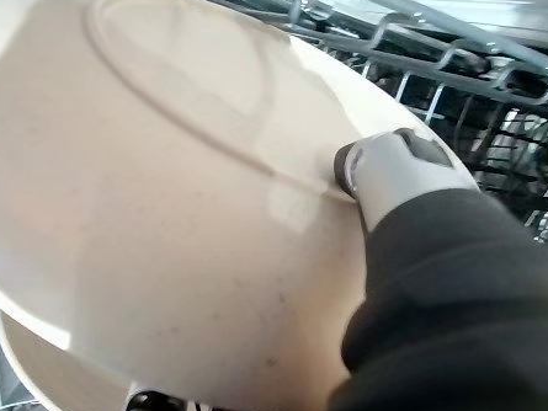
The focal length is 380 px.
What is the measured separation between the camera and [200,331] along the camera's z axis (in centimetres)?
8.2

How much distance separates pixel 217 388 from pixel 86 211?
0.05m

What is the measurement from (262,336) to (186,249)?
0.03 metres

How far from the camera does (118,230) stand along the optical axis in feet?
0.27

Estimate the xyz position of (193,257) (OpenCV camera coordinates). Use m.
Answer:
(-0.018, 0.012, 0.084)

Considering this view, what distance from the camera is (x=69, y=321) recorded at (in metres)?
0.08

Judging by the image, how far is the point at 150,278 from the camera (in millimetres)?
82

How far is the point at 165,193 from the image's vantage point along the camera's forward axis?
0.281 ft

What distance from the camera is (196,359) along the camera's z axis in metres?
0.08

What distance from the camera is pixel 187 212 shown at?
0.09m

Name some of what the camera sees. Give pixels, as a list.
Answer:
- rack (477,68)

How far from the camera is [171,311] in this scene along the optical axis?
81 millimetres

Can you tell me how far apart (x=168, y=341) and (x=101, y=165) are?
0.04m

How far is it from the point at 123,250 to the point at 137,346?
21 millimetres

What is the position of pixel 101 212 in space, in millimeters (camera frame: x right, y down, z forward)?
(-38, 2, 83)
